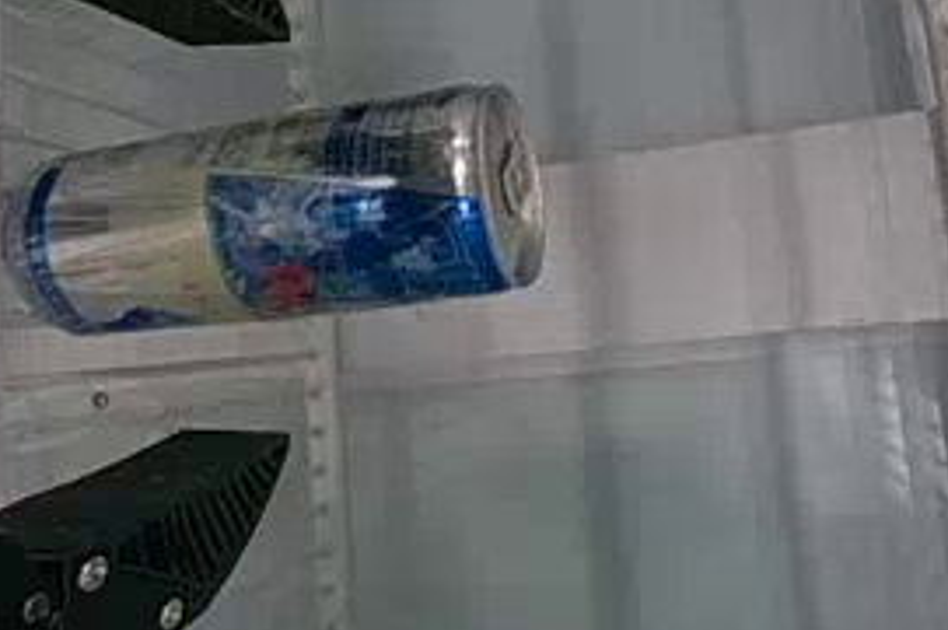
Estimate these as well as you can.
[request] Can you estimate how long the can at x=355, y=208 is? Give it in centimetres. A rough figure will do. Spell it out.
[reply] fourteen centimetres
[request] Teleop here, how wide is the can at x=355, y=208 so I can set the jaws? Give it in centimetres. A rough figure will do. Spell it out.
[reply] five centimetres
